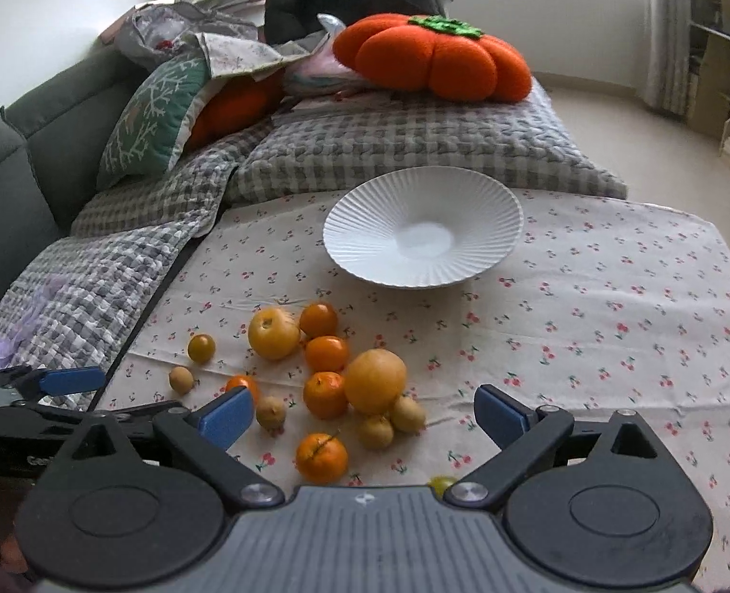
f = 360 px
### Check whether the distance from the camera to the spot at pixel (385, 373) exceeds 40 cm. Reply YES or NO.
NO

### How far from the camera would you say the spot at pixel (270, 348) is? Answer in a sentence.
The camera is 31.3 cm from the spot at pixel (270, 348).

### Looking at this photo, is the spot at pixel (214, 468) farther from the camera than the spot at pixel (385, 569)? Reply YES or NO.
YES

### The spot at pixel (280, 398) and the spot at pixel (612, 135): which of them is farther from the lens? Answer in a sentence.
The spot at pixel (612, 135) is further away.

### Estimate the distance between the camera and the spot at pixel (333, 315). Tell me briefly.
33.2 cm or so.

